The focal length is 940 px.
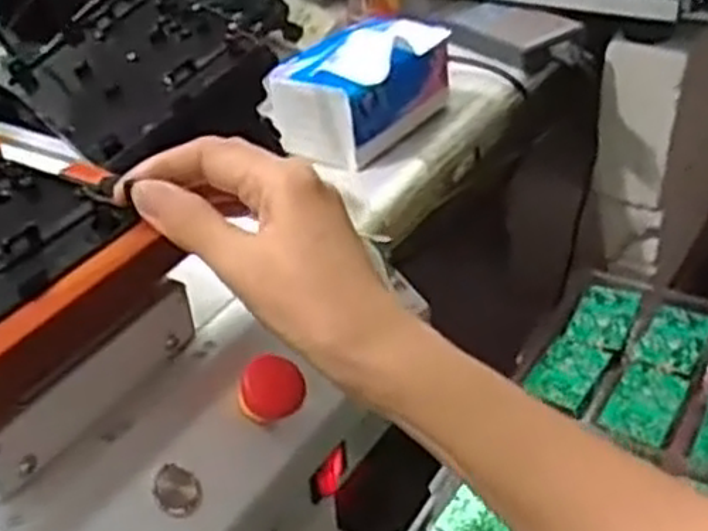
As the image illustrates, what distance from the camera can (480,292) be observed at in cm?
125.5

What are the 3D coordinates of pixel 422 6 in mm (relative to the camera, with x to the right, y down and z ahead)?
(79, -300, 1106)

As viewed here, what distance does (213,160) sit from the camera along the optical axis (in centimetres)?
39.5

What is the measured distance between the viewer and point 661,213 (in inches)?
43.57

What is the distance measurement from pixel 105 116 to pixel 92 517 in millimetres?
304

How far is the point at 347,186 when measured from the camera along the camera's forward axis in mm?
808

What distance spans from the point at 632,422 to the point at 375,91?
15.50 inches

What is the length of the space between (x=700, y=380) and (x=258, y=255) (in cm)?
70.6

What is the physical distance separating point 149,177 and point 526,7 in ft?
2.40

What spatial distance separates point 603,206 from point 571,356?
252 millimetres

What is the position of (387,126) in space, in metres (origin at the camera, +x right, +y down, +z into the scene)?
(0.029, -0.123, 0.844)

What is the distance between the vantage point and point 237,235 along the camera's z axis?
0.38 meters

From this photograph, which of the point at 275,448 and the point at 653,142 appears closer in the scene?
the point at 275,448

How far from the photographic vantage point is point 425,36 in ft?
2.81

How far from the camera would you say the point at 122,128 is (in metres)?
0.57

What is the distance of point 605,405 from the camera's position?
2.990 ft

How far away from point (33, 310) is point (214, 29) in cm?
31.2

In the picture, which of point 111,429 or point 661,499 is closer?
point 661,499

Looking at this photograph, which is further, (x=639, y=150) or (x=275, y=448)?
(x=639, y=150)

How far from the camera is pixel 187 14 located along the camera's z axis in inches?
24.86

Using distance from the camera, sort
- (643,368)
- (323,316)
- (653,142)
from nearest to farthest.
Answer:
(323,316)
(643,368)
(653,142)

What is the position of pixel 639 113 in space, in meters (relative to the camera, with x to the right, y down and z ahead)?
(0.310, -0.164, 1.046)

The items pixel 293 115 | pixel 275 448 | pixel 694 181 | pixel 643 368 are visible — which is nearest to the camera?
pixel 275 448
